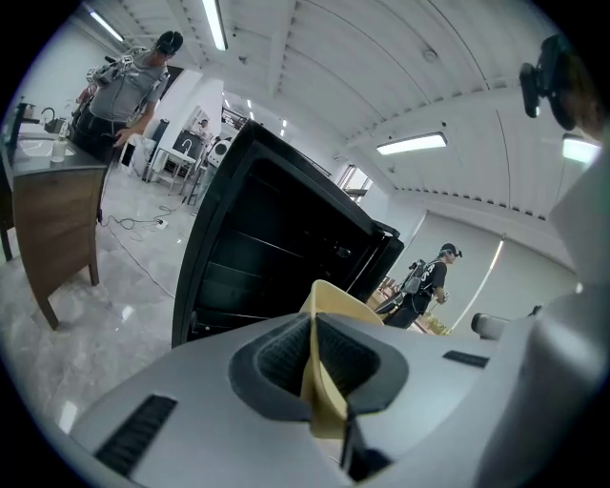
Seen from the camera, pixel <317, 127> lies at a depth of 104.0 inches.
Pixel <337, 339> has a depth from the camera of 3.2 inches.
From where the picture was taken, pixel <196, 264> is about 7.3 inches away.
In this image, the depth of pixel <199, 238> is roughly 7.0 inches.
From the viewpoint of this photo, pixel <424, 329> is 76.7 inches away.
Pixel <424, 329> and pixel <375, 144> sit about 144.4 inches from each other.
Looking at pixel <366, 337> and pixel <375, 144>, the camera sits closer to pixel <366, 337>.
The actual distance between pixel <366, 337> and pixel <317, 127> is close to 144.1 inches.
